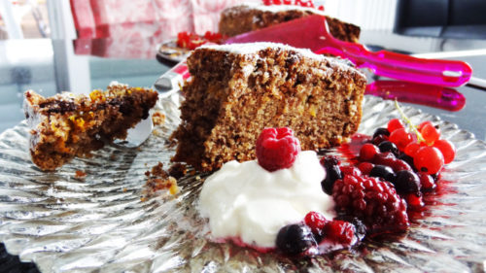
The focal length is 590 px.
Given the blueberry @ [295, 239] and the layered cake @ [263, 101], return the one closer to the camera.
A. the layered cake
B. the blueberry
B. the blueberry
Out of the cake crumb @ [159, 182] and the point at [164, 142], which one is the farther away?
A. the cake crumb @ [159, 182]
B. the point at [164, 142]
B. the point at [164, 142]
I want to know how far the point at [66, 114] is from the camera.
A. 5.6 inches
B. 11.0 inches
B. 11.0 inches
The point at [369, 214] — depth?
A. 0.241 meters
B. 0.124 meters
A. 0.241 meters
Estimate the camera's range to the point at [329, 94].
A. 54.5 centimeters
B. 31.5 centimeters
B. 31.5 centimeters
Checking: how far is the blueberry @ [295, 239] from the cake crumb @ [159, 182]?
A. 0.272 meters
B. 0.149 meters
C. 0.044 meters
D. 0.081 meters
D. 0.081 meters
